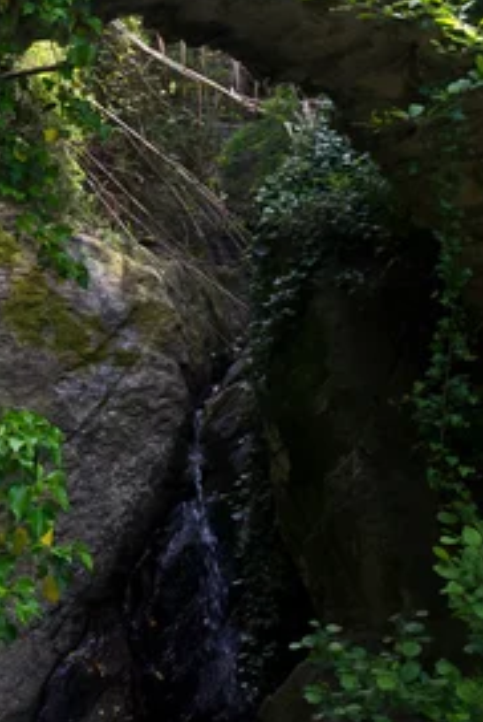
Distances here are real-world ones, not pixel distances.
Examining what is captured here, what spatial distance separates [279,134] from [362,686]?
4.96m

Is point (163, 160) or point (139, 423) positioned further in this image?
point (163, 160)

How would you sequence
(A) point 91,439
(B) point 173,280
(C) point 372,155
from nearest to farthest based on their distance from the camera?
1. (C) point 372,155
2. (A) point 91,439
3. (B) point 173,280

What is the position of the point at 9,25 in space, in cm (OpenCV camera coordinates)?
(-105, -152, 484)

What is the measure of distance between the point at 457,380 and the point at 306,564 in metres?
1.59

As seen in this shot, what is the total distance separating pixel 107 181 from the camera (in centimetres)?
977

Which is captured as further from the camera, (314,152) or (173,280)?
(173,280)

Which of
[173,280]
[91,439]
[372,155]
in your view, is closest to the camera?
[372,155]

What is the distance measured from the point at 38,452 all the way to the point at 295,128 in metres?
5.46

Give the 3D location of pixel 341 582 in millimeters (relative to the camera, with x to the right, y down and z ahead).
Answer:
(520, 1168, 5932)

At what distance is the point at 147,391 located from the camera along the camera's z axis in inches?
314

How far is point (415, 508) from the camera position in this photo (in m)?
5.78

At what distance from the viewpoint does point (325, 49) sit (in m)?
5.75

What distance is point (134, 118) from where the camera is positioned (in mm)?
9663

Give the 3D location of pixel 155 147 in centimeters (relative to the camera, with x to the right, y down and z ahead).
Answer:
(-76, -189, 960)

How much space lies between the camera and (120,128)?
9259 mm

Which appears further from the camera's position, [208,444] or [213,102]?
[213,102]

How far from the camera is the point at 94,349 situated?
25.8 feet

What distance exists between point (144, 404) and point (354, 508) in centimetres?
243

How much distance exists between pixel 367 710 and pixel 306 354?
2.92 meters

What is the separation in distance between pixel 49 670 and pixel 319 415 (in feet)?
8.03

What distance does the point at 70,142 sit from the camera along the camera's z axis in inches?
352

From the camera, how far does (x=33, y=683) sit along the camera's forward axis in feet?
22.6
